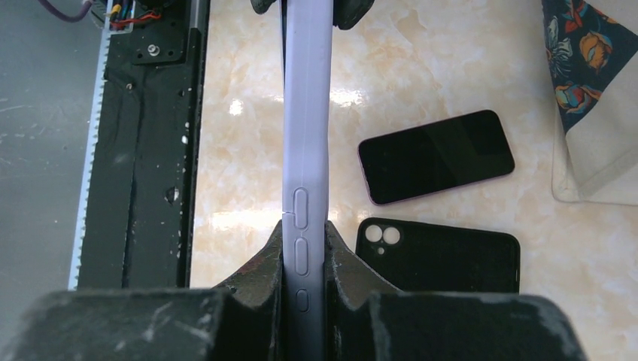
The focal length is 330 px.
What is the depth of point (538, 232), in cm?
31.0
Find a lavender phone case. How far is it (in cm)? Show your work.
Pixel: (307, 143)
Edge pixels: (283, 180), (328, 180)
Size in pixels = 328 - 283 = 45 px
Real size ≈ 1.2 cm
Distance from the camera = focal length · real size / size in pixels = 330 · 1.2 / 45 = 8.8 cm
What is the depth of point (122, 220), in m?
0.36
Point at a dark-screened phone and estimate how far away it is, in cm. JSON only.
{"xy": [436, 156], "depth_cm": 32.9}
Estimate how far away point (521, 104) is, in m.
0.33
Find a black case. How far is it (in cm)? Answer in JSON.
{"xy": [444, 259], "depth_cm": 31.2}
